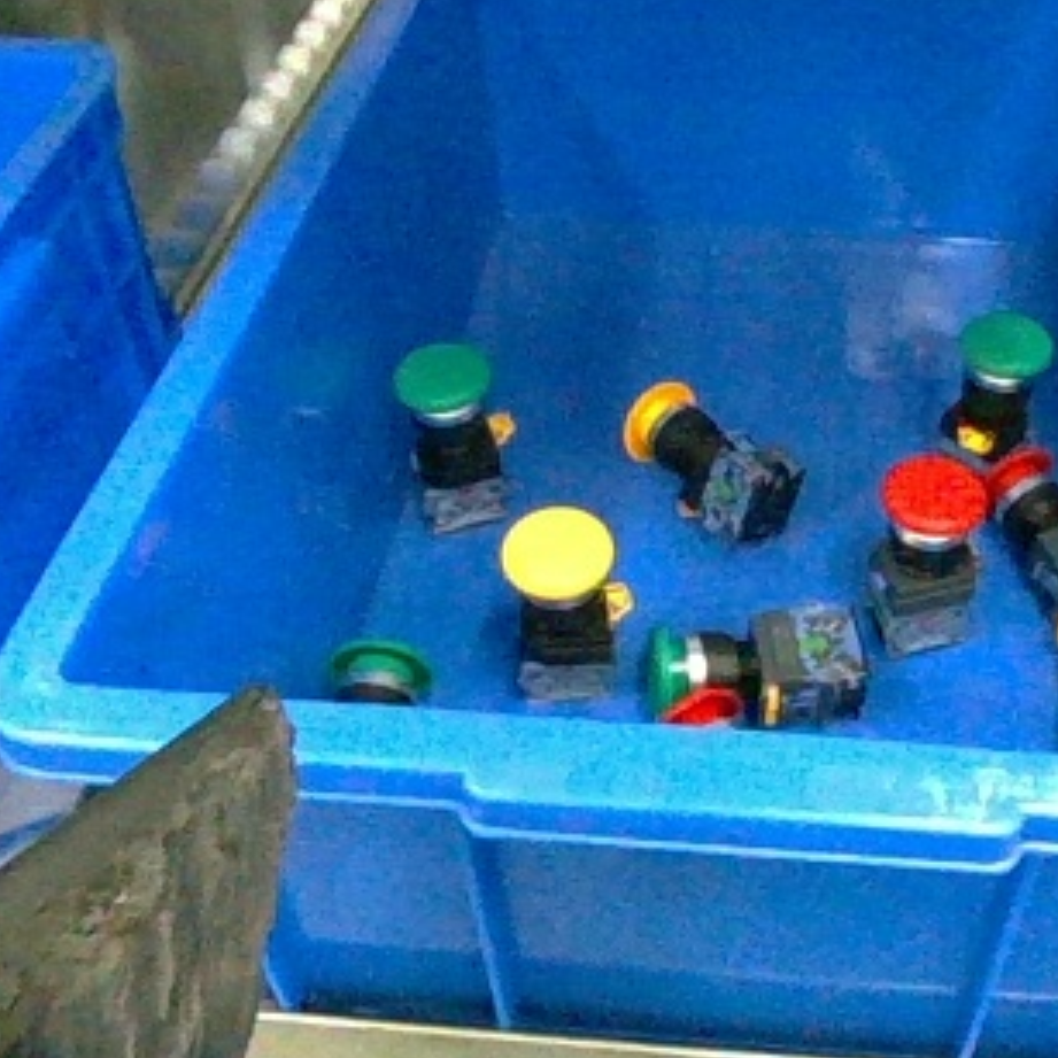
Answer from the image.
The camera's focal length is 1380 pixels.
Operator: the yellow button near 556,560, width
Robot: About 0.039 metres
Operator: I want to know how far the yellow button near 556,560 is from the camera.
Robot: About 0.482 metres
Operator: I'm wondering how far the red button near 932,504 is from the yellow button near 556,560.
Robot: About 0.138 metres
